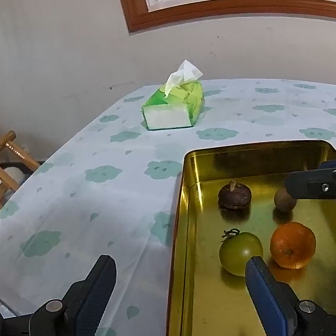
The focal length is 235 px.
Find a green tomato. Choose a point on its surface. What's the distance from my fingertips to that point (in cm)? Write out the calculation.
Where the fingertips would meet: pixel (179, 258), depth: about 13.1 cm
Green tomato: pixel (239, 252), depth: about 17.6 cm
Ahead = object depth - fingertip depth = 17.6 - 13.1 = 4.5 cm
Right of the fingertips: about 4.7 cm
Down from the fingertips: about 0.8 cm
Total distance = sqrt(ahead^2 + right^2 + down^2) = sqrt(4.5^2 + 4.7^2 + 0.8^2) = 6.6 cm
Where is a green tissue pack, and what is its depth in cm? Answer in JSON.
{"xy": [174, 107], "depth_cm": 40.4}
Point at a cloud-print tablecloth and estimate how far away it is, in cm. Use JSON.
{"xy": [87, 183], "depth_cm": 34.8}
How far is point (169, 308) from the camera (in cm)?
13.3
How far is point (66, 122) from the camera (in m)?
1.289
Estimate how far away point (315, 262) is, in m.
0.182
